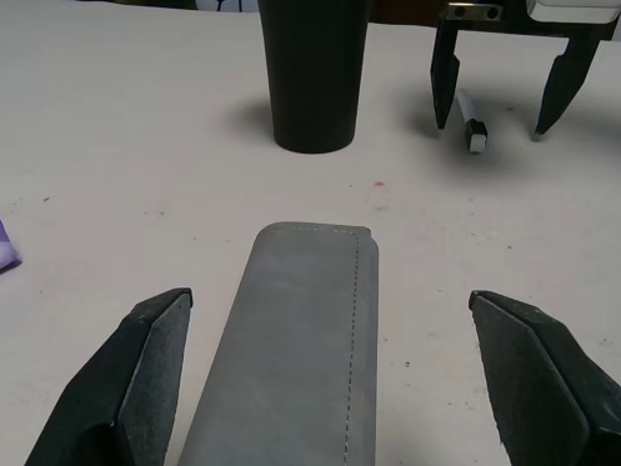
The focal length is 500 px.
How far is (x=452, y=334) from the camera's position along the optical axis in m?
0.21

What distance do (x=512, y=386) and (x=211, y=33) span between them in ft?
2.10

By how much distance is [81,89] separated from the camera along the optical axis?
1.555 feet

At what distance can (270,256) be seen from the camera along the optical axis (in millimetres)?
210

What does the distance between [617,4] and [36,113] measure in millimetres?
427

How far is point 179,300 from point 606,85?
0.47 metres

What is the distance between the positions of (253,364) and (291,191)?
0.16 meters

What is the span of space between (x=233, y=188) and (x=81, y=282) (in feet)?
0.37

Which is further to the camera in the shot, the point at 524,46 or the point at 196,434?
the point at 524,46

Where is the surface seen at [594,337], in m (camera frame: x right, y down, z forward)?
(0.118, 0.044, 0.207)

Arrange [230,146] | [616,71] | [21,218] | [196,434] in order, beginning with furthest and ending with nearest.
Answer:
[616,71] → [230,146] → [21,218] → [196,434]

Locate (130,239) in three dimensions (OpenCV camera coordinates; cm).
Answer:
(-10.0, 0.4, 26.8)

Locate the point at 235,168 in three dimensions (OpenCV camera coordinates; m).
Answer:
(-0.051, -0.044, 0.335)

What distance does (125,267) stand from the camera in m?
0.25

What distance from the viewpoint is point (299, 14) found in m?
0.29

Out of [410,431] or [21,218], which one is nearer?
[410,431]

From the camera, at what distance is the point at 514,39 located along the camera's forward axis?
584mm

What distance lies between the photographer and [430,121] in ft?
1.30

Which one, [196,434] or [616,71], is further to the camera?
[616,71]

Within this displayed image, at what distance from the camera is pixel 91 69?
1.726ft

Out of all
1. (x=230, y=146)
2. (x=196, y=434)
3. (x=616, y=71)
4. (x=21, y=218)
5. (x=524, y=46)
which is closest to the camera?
(x=196, y=434)

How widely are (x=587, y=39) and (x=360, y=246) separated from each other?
19.6 cm

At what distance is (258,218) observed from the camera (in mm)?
284
